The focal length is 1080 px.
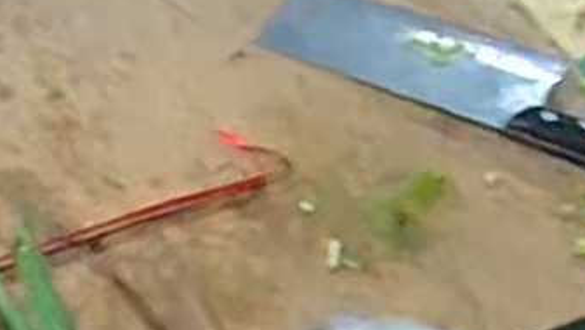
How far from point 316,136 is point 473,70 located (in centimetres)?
11.1

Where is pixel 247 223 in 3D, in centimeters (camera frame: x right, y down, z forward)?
(-2.4, 3.1, 57.0)

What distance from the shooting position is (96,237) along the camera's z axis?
22.02 inches

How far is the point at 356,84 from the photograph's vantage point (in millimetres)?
647

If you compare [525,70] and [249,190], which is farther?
[525,70]

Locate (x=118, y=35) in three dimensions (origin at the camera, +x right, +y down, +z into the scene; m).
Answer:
(-0.106, -0.079, 0.661)

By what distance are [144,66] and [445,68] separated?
0.592 feet

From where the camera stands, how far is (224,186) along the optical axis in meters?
0.586

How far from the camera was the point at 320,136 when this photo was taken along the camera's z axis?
0.618 metres

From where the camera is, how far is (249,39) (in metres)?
0.673

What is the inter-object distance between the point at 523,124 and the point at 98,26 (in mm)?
262

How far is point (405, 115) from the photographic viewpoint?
63.2cm

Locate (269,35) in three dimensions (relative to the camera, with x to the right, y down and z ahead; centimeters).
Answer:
(-1.4, -8.0, 67.4)

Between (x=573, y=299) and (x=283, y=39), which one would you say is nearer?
(x=573, y=299)

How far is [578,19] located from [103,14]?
31.1 centimetres

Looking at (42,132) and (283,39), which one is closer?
(42,132)

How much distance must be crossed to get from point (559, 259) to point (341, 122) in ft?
0.477

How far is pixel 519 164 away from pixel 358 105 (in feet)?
0.324

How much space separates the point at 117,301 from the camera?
20.87 inches

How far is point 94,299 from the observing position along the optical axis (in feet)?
1.732

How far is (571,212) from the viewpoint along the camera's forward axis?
59.3 centimetres
